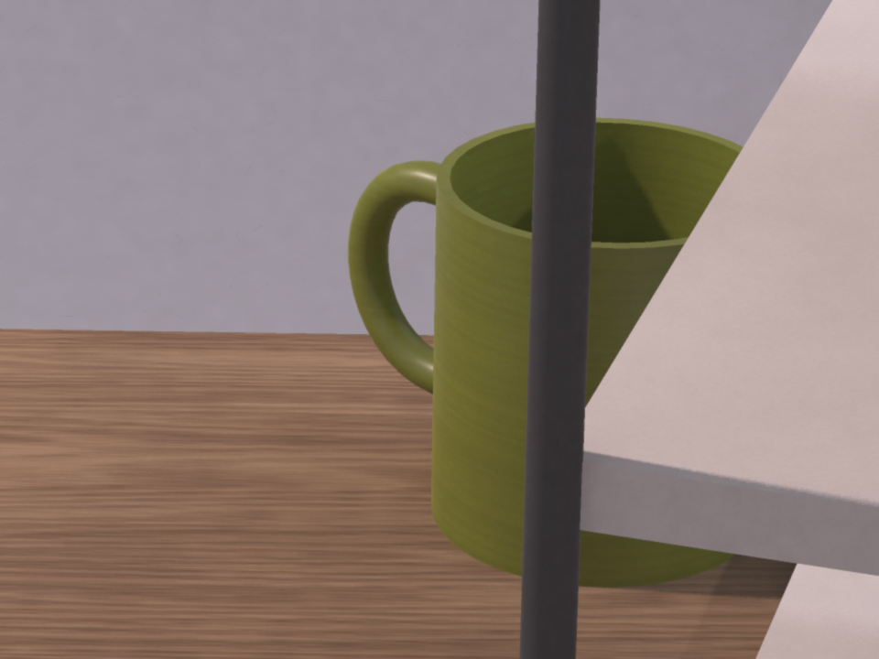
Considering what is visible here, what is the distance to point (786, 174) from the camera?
62.6 centimetres

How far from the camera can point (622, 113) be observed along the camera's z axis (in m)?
3.64

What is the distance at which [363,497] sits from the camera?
823mm

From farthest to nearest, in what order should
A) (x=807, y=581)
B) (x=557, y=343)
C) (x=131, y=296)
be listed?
1. (x=131, y=296)
2. (x=807, y=581)
3. (x=557, y=343)

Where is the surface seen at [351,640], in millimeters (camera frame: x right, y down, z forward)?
(-20, 69, 761)

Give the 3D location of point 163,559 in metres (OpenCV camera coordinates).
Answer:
(-0.064, 0.053, 0.793)

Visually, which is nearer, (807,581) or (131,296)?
(807,581)

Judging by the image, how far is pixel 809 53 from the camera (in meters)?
0.68

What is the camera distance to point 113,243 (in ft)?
10.85

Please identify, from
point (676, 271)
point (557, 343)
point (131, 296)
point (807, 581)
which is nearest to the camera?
point (557, 343)

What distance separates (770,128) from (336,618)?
0.594ft

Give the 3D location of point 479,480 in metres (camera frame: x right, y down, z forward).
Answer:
(0.009, 0.034, 0.787)

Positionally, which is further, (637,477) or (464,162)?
(464,162)

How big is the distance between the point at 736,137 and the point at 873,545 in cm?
309.1

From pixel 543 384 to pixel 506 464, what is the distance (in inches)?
10.59

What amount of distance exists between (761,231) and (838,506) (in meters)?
0.10

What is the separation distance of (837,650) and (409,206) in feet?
8.77

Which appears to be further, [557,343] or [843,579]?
[843,579]

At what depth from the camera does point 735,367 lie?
21.69 inches

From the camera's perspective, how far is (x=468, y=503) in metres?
0.79

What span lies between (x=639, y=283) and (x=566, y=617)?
23.3 centimetres

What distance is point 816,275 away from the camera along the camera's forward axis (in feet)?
1.92

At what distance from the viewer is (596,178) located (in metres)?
0.82
